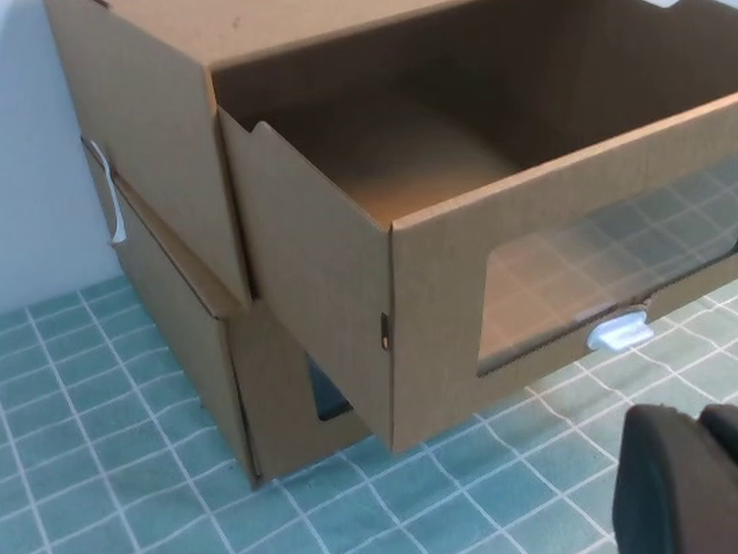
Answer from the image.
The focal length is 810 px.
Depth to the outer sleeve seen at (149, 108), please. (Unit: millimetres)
440mm.
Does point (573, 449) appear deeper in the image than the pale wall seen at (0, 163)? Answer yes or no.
No.
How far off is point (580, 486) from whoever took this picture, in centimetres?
50.1cm.
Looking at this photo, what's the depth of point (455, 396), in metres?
0.369m.
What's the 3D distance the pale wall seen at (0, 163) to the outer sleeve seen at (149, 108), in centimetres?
24.6cm.
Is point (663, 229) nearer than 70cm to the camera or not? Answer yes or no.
Yes.
